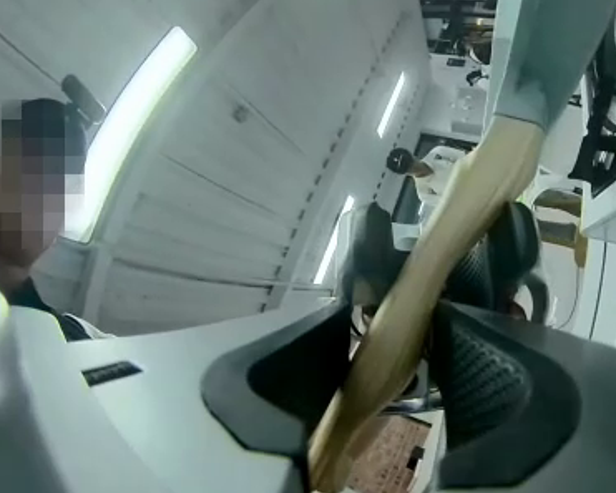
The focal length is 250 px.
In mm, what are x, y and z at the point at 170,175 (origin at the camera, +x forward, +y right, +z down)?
(1852, -1053, -474)

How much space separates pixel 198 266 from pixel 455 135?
447.9cm

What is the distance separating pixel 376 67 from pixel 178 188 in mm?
3254

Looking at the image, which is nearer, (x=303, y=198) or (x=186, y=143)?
(x=186, y=143)

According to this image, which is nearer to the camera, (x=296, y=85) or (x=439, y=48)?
(x=296, y=85)

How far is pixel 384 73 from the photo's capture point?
310.8 cm

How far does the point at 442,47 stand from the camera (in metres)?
3.42

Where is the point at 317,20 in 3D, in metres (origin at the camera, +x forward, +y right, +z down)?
(2.040, -0.074, -2.345)

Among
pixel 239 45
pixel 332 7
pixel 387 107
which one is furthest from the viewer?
pixel 387 107

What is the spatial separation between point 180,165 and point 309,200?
1.69m

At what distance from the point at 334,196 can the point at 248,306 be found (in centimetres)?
169.6

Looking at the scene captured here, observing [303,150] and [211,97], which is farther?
[303,150]

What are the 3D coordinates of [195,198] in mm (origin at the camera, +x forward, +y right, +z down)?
(2093, -935, -354)

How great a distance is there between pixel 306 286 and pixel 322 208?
4.135 ft

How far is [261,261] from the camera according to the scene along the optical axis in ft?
9.76

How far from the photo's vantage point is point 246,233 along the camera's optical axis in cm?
266.8

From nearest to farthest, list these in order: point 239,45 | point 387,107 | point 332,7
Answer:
point 239,45 → point 332,7 → point 387,107

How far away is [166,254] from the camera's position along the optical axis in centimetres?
208.8

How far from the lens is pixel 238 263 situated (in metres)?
2.72

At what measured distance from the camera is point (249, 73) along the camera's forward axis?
6.257ft

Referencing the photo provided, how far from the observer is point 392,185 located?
4593 mm

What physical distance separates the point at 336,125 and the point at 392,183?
6.730 feet

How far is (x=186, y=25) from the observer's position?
1365 mm
